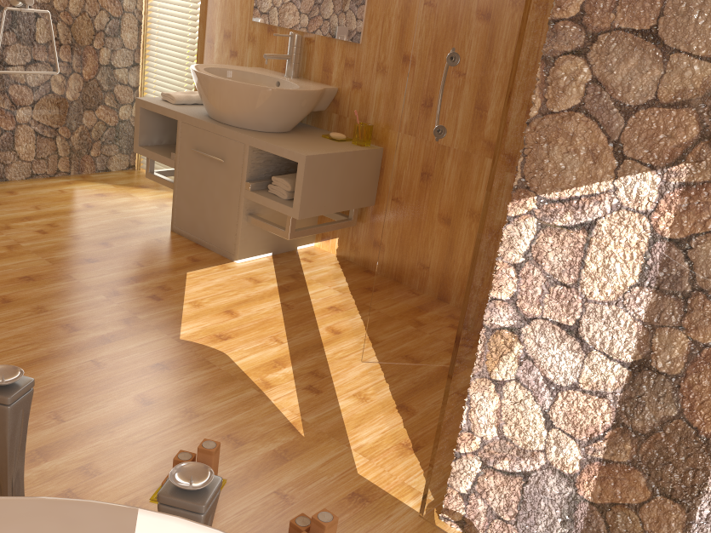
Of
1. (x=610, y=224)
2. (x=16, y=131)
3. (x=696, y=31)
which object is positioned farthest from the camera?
(x=16, y=131)

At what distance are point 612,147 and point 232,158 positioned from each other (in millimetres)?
2100

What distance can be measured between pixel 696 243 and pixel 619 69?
0.35 m

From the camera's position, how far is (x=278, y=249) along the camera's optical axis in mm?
3524

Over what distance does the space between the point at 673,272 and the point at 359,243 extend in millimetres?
2215

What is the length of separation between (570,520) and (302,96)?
215cm

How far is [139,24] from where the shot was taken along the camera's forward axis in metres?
4.21

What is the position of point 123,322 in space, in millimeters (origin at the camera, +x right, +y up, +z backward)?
(-815, -195, -2662)

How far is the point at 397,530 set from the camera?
1842mm

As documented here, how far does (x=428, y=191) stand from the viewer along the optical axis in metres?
2.39

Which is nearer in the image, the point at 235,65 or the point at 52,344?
the point at 52,344

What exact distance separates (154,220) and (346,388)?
1.71 meters

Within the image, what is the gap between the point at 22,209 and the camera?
11.8 feet

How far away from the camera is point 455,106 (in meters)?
2.31

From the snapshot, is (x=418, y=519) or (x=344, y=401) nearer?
(x=418, y=519)

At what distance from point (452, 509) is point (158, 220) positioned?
239 cm

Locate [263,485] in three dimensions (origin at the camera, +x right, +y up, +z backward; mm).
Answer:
(-234, -557, -1929)

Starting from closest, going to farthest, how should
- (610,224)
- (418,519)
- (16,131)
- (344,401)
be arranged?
(610,224), (418,519), (344,401), (16,131)

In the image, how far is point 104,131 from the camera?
4273 mm

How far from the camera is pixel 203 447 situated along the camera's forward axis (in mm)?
1840

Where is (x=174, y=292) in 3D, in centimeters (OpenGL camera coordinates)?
(-71, -10, -296)

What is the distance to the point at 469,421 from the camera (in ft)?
5.73

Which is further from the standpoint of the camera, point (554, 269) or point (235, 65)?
point (235, 65)
